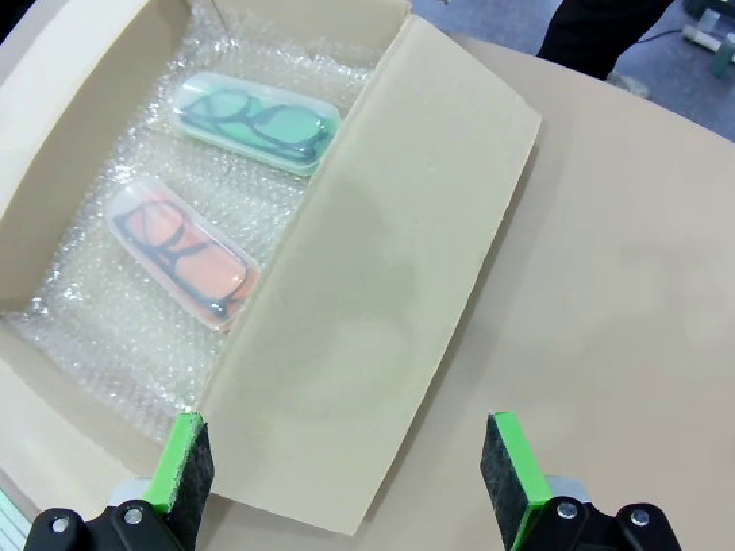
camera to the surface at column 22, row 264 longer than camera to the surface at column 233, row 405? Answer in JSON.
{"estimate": true}
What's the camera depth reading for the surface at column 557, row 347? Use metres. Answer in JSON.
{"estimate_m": 0.321}
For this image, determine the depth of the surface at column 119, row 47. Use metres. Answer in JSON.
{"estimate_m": 0.368}
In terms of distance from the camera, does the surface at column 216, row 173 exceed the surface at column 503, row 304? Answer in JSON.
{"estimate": true}
